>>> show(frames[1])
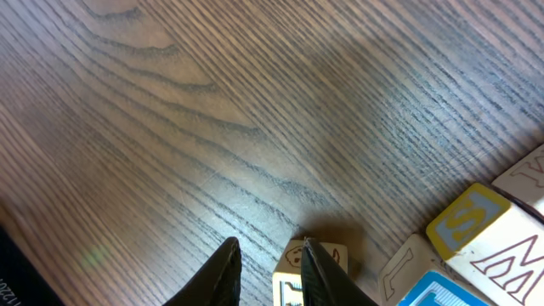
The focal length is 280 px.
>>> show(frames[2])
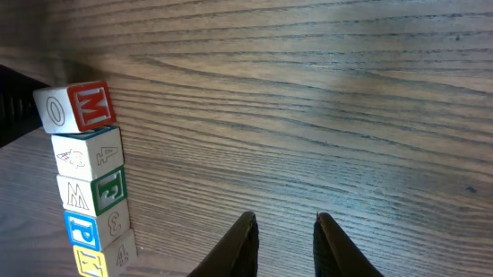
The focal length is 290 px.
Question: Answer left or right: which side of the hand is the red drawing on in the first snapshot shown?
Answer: Right

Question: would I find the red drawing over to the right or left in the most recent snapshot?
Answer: Left

